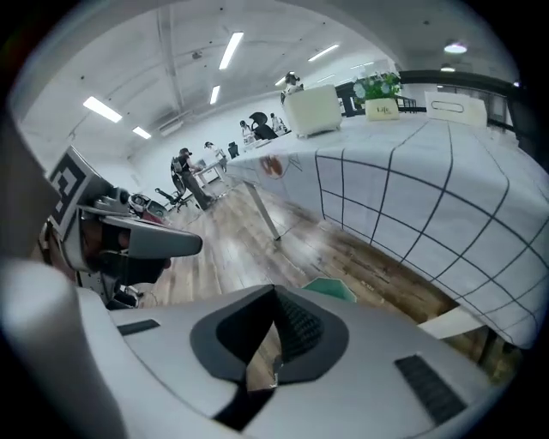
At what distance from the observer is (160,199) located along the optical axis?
3.986 m

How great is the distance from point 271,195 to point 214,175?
3947 millimetres

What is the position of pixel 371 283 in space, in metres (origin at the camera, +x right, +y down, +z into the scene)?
(0.546, 0.356, 0.568)

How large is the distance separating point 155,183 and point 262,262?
534.3cm

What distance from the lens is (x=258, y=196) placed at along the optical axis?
0.899 meters

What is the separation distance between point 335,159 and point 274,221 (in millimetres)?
1193

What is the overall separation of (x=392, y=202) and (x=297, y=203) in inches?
9.62

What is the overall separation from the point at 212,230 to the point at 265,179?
5.363 ft

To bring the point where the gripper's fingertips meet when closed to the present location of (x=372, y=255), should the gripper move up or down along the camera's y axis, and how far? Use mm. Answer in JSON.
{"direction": "down", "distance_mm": 176}

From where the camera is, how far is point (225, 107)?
388.0 centimetres

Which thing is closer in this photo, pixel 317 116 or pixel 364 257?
pixel 317 116

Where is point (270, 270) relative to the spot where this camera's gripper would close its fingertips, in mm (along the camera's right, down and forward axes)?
(-8, 331, 814)

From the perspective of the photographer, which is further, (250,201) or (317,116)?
(250,201)

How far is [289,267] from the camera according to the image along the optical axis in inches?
34.44

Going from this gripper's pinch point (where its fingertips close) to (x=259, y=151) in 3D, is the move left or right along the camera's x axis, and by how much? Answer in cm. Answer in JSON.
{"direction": "left", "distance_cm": 4.7}

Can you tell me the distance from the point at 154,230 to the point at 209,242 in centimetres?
166.4

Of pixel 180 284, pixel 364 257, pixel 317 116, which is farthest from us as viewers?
pixel 180 284

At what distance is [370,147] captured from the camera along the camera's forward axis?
136 millimetres

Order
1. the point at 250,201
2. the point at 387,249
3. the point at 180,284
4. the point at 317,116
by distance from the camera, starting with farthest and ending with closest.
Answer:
the point at 250,201
the point at 180,284
the point at 317,116
the point at 387,249

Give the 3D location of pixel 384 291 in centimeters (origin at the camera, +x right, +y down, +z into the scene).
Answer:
(58.8, 38.5, 50.1)

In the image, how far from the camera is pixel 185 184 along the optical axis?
7.873 feet

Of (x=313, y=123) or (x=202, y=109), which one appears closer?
(x=313, y=123)

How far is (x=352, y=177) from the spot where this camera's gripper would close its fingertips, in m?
0.183

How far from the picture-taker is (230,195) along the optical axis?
266.4 centimetres

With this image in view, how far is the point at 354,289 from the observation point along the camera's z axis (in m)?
0.591

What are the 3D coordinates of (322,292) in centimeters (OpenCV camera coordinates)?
(23.7, 35.0, 54.1)

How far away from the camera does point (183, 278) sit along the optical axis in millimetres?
1221
